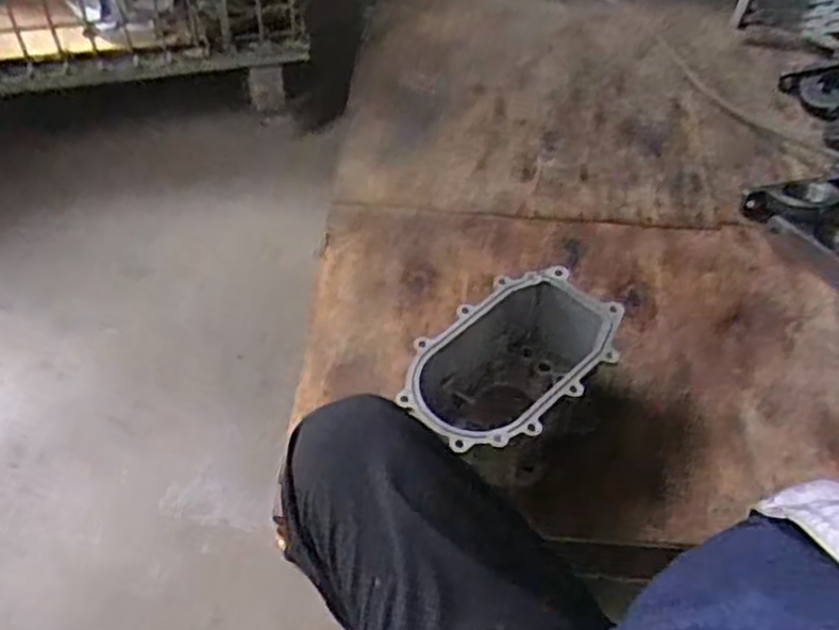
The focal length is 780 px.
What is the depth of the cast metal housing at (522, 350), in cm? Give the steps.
Edge pixels: (434, 433), (581, 289)
Physical size ≈ 23.4 cm
Size in pixels = √((581 - 434)² + (433 - 289)²) = 206 px
Distance = focal length · physical size / size in pixels = 780 · 23.4 / 206 = 88.6 cm
